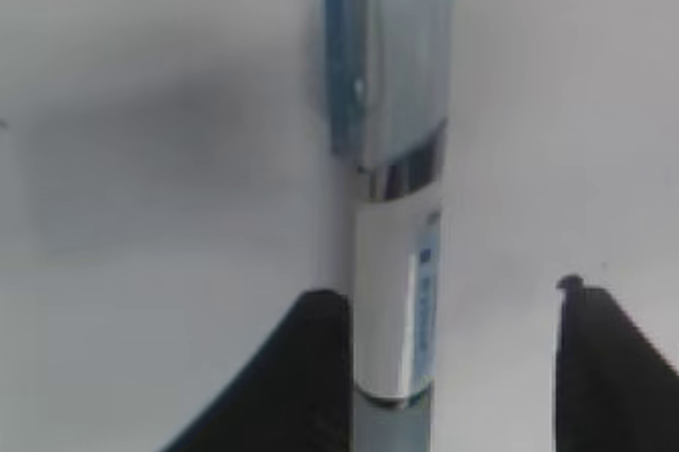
Question: how much further forward from the gripper tips to the pen located at column 391, row 174
Answer in centimeters. Roughly is fine.
Answer: about 1 cm

Question: Q: in the tool frame, how should the end effector translate to align with the pen located at column 391, row 174 (centimeters)? Roughly is fine.
Answer: 1 cm to the left, then 2 cm up

